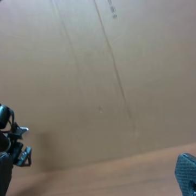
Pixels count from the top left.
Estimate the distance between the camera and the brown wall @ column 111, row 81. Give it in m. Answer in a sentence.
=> The range from the camera to the brown wall @ column 111, row 81 is 0.623 m.
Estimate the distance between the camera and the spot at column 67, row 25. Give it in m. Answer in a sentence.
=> The range from the camera to the spot at column 67, row 25 is 0.616 m.
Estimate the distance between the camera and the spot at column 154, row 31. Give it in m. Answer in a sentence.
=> The range from the camera to the spot at column 154, row 31 is 0.553 m.
